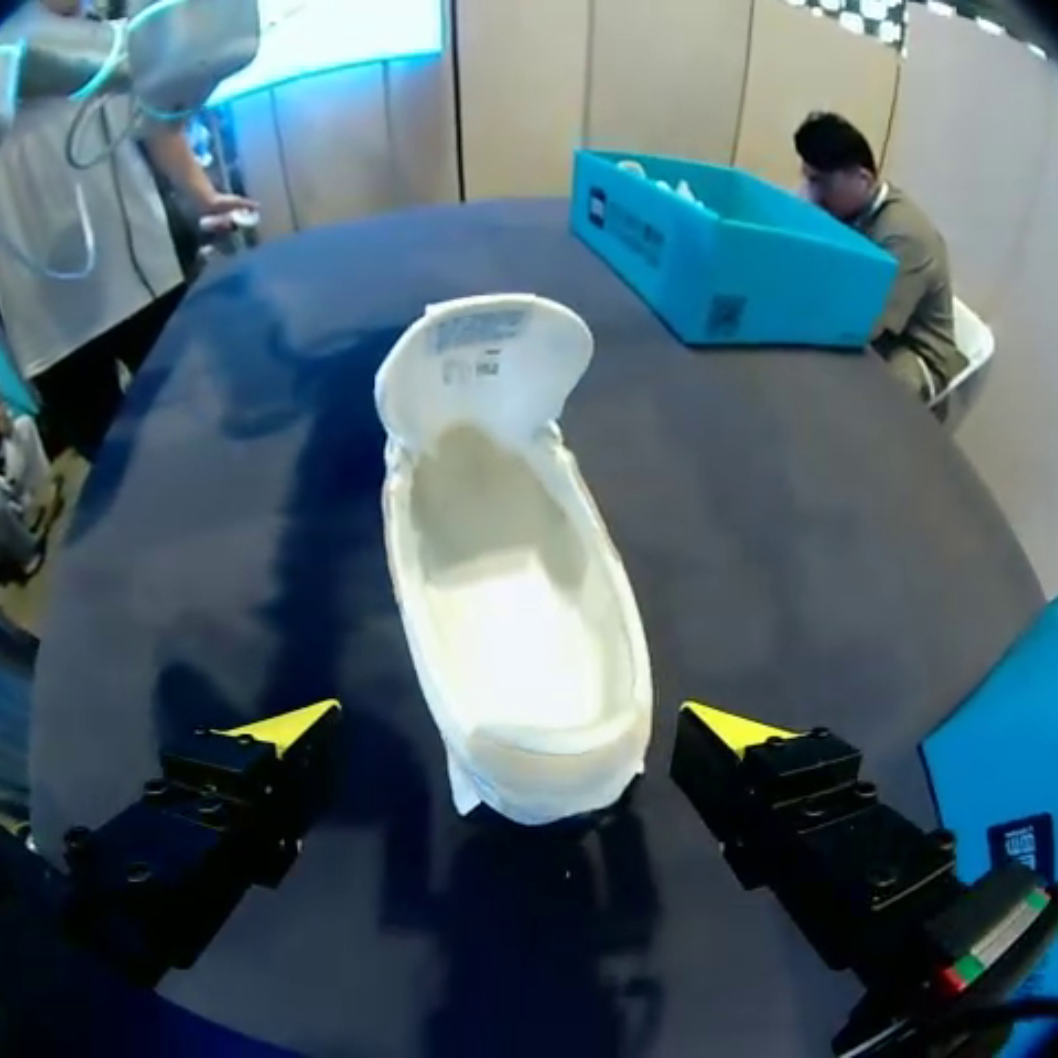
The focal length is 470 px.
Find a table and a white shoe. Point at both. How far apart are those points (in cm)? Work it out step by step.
Table: at (814, 510), depth ≈ 30.0 cm
White shoe: at (516, 571), depth ≈ 24.9 cm
Difference across the image ≈ 23.1 cm
Depth difference = 30.0 − 24.9 = 5.1 cm
Straight-line distance = √(difference across the image² + depth difference²) = √(23.1² + 5.1²) = 23.7 cm
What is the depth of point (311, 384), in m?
0.383
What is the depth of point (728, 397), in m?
0.368
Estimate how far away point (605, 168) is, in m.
0.433
